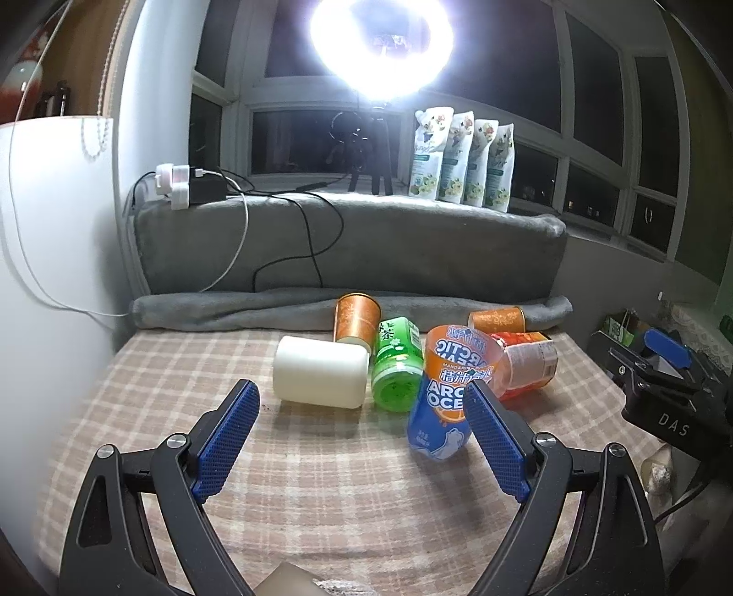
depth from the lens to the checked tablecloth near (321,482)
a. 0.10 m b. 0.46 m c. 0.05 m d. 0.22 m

d

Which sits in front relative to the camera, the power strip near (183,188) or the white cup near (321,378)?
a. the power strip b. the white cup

b

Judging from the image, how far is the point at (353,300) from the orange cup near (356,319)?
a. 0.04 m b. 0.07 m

a

